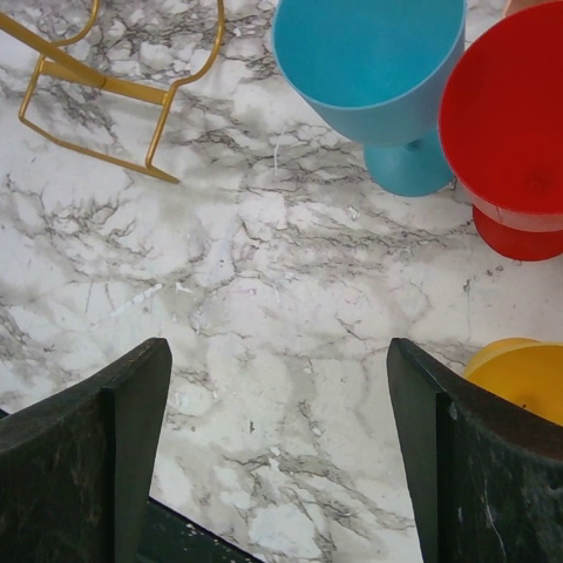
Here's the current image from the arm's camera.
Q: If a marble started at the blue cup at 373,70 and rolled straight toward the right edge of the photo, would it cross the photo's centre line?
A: no
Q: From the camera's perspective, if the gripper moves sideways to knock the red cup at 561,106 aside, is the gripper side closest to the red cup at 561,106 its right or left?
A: right
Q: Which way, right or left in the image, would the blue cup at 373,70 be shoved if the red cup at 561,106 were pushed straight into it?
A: left
